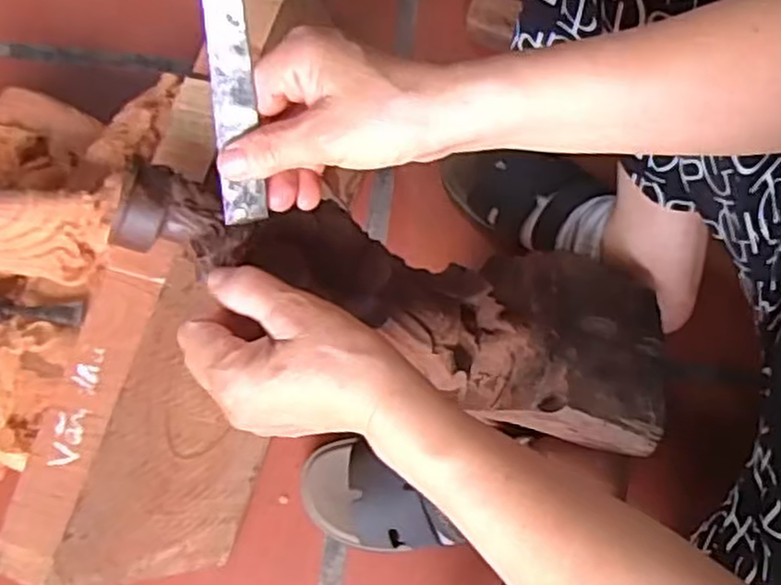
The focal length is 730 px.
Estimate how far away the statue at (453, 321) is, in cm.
46.4
